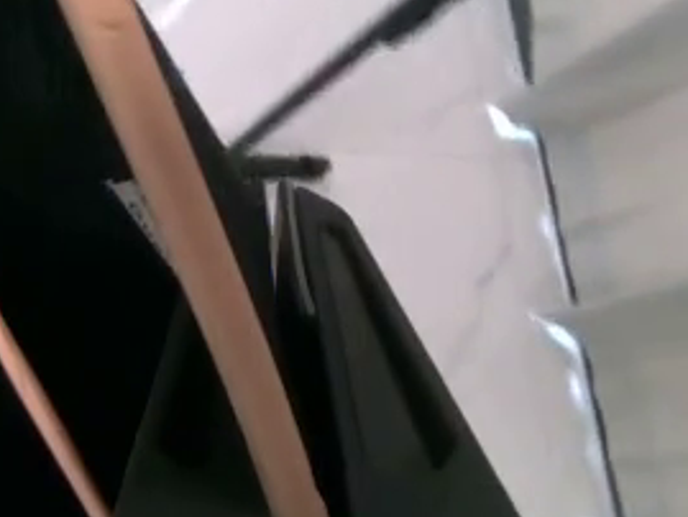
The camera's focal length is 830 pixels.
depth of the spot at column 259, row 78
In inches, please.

53.4

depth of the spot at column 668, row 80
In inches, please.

56.0

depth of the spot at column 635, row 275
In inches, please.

59.1

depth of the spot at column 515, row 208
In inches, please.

62.6

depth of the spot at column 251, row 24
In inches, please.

54.0

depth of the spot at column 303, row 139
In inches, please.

54.3

